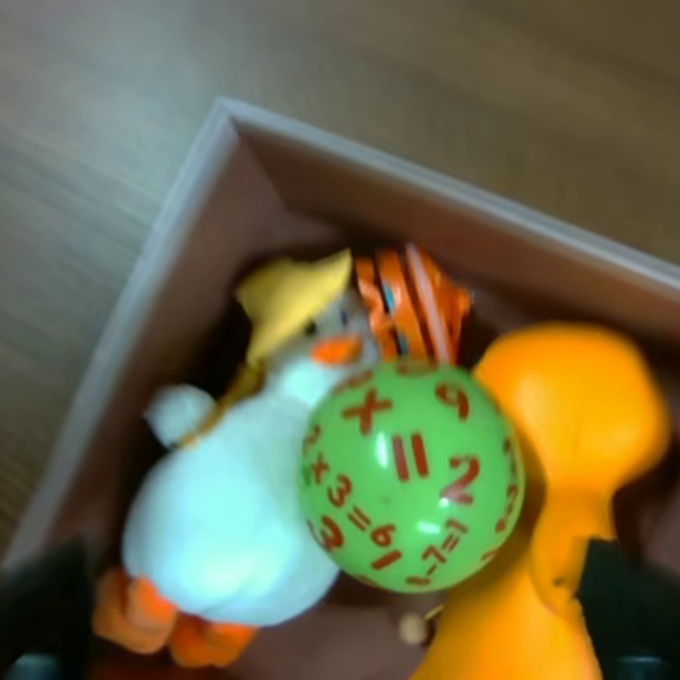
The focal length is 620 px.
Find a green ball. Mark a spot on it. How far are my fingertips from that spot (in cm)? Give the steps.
Where the fingertips would meet: pixel (351, 563), depth ≈ 9.5 cm
Green ball: pixel (410, 461), depth ≈ 16.3 cm
Forward = object depth - fingertip depth = 16.3 - 9.5 = 6.8 cm
Right of the fingertips ≈ 1.5 cm
Down from the fingertips ≈ -0.2 cm
Straight-line distance = √(forward² + right² + down²) = √(6.8² + 1.5² + (-0.2)²) = 7.0 cm
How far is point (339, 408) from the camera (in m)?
0.18
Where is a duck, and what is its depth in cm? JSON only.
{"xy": [561, 371], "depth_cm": 20.0}
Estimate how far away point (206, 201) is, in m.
0.19
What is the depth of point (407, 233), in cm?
22.4
